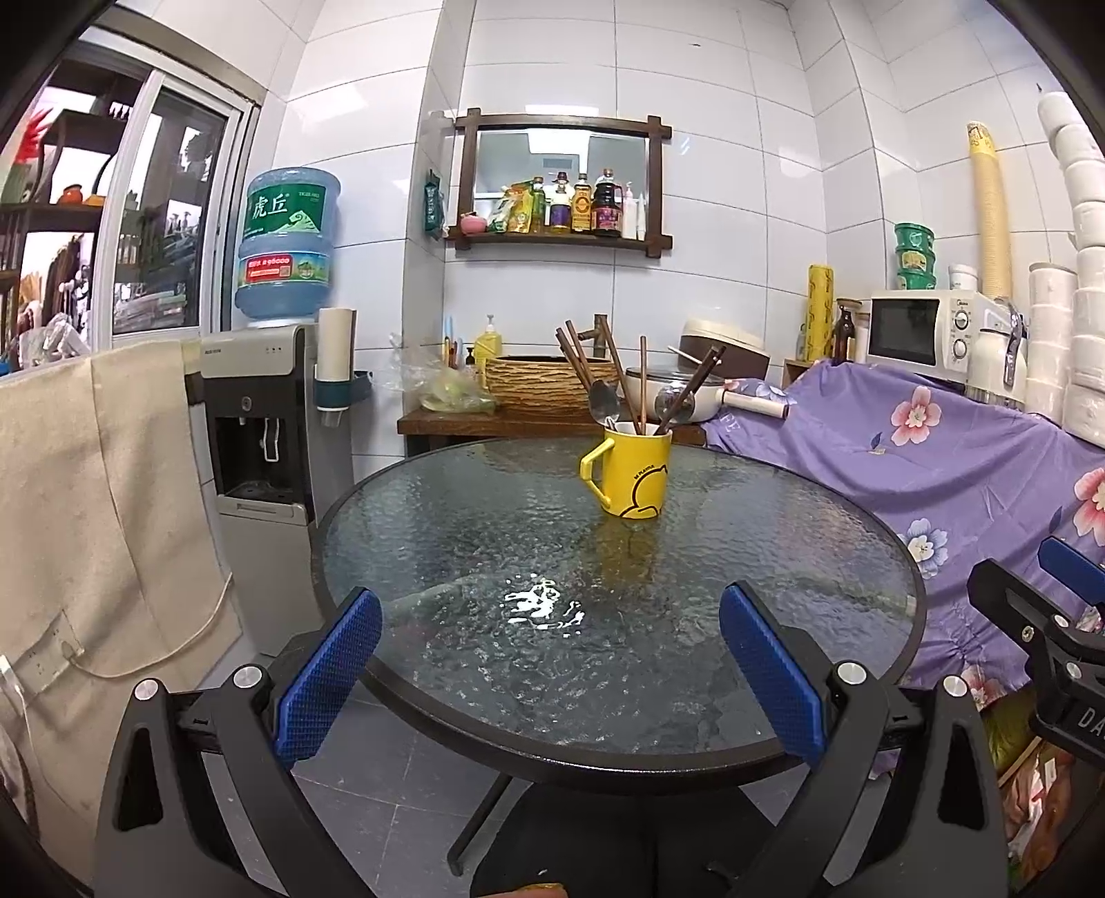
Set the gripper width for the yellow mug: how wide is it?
Somewhere near 0.110 meters.
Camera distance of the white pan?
Maybe 1.050 meters.
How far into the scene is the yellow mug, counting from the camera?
Roughly 0.496 meters.
